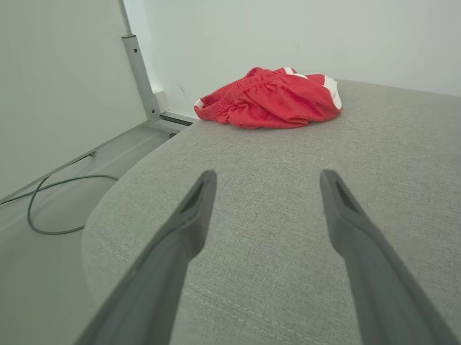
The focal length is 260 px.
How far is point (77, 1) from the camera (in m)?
0.69
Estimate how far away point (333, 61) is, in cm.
68.2
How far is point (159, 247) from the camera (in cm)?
7.2
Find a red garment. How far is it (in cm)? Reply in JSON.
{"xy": [277, 99], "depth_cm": 33.8}
